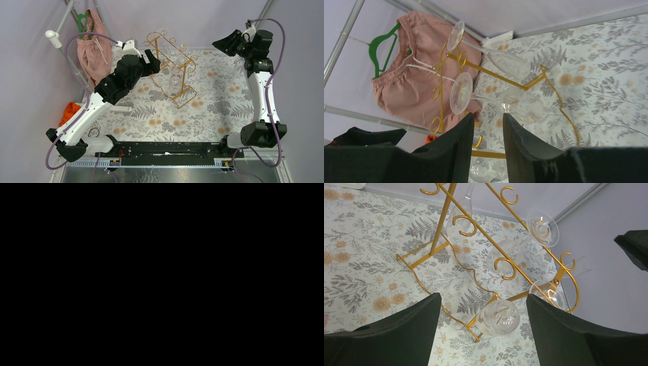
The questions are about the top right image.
the rack near column 493, row 74 camera range = 492 millimetres
deeper of point column 508, row 123 and point column 415, row 103 = point column 415, row 103
camera-nearest of point column 461, row 170 and point column 462, row 98 = point column 461, row 170
point column 613, row 83 depth from viewpoint = 434 millimetres
straight-line distance point column 436, row 46 to the rack near column 493, row 74 = 352 millimetres
depth of point column 496, row 31 = 825 millimetres
range point column 462, row 98 to point column 613, row 83 = 383 millimetres
viewer distance to point column 436, row 46 = 732 millimetres
